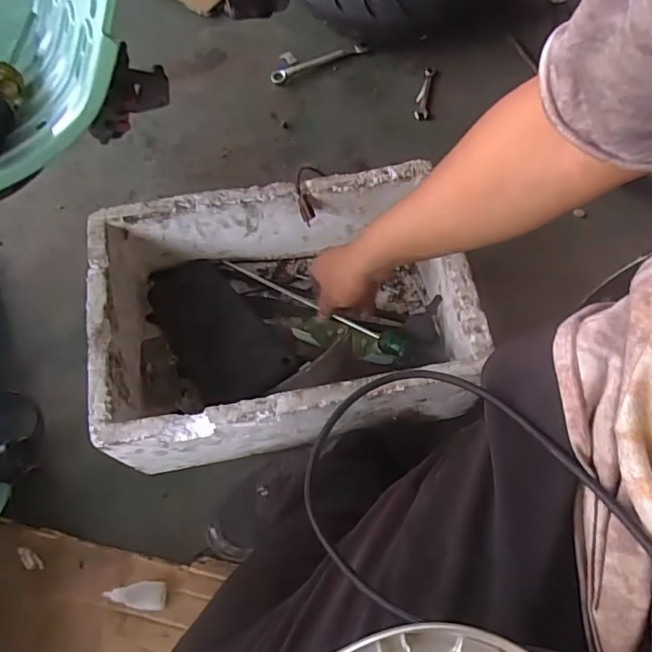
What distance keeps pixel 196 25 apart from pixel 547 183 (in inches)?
34.68

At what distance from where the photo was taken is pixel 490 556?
0.276 m

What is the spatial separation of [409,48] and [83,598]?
1.002 meters

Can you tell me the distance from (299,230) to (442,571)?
0.556m

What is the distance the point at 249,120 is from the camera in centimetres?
95.2

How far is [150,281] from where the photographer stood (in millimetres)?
782

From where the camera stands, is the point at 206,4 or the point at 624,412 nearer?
the point at 624,412

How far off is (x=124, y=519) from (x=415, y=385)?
0.411 meters

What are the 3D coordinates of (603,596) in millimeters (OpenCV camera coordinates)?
(141, 137, 253)

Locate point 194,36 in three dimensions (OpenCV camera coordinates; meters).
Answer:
(-0.237, -0.519, 1.008)

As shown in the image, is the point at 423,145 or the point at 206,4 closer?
the point at 423,145

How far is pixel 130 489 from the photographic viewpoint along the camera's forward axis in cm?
67.9

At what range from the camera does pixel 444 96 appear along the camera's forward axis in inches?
38.23

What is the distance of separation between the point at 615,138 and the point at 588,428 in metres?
0.170

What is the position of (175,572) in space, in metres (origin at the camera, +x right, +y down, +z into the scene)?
(-0.184, 0.303, 0.631)

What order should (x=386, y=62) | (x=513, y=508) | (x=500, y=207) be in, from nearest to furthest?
(x=513, y=508), (x=500, y=207), (x=386, y=62)

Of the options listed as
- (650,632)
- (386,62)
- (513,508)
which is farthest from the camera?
(386,62)

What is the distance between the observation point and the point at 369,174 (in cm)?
70.0

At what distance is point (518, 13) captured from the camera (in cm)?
103.5

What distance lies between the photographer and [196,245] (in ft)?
2.434

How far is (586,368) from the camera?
30.0 cm

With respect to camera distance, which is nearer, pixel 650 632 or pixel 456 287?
pixel 650 632

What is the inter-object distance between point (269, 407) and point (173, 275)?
0.288 meters
